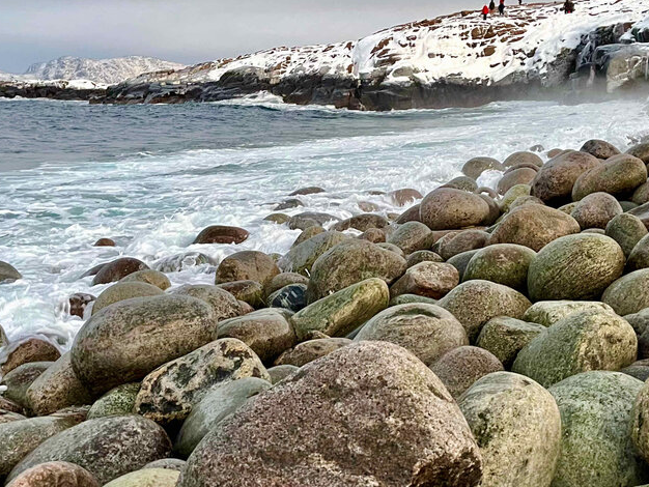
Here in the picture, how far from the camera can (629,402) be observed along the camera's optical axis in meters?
3.56

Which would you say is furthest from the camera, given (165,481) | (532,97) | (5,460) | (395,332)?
(532,97)

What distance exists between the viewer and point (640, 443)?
3.19 meters

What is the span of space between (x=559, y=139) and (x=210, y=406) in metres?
17.6

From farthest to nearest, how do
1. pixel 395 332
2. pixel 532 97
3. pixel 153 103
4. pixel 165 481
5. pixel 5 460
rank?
1. pixel 153 103
2. pixel 532 97
3. pixel 395 332
4. pixel 5 460
5. pixel 165 481

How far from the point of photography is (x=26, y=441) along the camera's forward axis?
15.1 ft

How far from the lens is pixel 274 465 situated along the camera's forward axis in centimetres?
272

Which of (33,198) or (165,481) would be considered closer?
(165,481)

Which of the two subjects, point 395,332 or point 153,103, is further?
point 153,103

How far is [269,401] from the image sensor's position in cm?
295

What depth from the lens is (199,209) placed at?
533 inches

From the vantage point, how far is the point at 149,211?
1372 centimetres

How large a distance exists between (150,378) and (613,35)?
49136mm

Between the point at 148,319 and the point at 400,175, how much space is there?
10886 mm

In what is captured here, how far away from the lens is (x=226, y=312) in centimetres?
728

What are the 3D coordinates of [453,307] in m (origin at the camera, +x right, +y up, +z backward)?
(1.01, -0.50, -6.08)

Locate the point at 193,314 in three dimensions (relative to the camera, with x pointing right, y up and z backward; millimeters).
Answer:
(-989, -536, -5958)

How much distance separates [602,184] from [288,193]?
675cm

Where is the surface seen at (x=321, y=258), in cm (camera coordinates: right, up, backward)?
(-2, -16, -827)

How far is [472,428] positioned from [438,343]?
2161 millimetres

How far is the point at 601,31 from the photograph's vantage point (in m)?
49.4

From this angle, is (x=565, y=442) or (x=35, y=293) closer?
(x=565, y=442)

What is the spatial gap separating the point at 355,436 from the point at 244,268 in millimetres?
6712
